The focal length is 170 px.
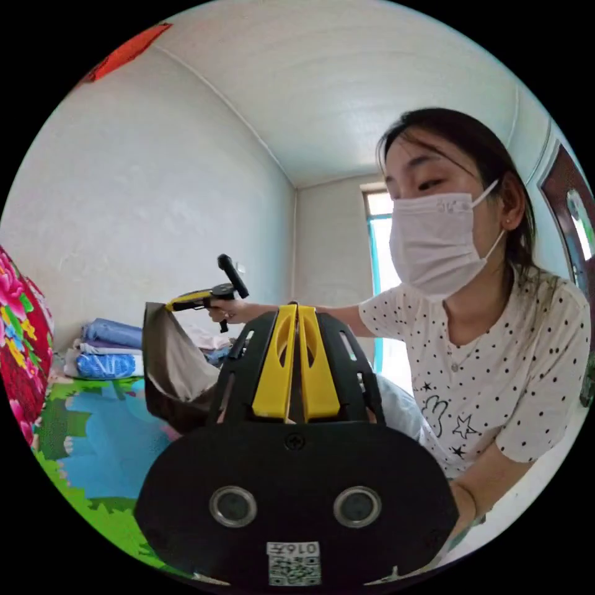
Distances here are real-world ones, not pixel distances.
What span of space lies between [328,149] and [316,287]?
2094 mm

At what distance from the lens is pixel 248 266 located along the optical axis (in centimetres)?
172.2

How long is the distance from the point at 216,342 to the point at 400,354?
2372mm

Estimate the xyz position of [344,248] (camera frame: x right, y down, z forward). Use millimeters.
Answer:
(630, -797, 2421)

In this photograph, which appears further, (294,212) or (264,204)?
(294,212)

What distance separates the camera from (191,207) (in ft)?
3.44

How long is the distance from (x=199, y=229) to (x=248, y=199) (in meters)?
0.79

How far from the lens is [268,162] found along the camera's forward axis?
6.391ft

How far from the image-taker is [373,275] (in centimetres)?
225.8

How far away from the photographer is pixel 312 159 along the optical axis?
84.47 inches

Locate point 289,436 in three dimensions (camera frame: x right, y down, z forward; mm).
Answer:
(-4, 43, 47)

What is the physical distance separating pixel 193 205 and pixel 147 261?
0.57 metres

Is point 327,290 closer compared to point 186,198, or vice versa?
point 186,198

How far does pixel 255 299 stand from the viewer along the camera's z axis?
1.82 meters

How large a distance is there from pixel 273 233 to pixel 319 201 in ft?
3.81

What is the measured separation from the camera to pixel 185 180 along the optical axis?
935 millimetres

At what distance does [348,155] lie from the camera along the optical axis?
6.668 feet

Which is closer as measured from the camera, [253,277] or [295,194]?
[253,277]

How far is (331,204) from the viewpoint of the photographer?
256.2 centimetres

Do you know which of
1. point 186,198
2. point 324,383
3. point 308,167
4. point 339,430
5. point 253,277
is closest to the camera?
point 339,430

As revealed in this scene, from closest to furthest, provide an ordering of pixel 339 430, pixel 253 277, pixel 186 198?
pixel 339 430 → pixel 186 198 → pixel 253 277

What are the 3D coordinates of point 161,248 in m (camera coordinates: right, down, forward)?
(-0.896, -0.351, 0.872)

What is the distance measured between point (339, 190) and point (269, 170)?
4.005 feet
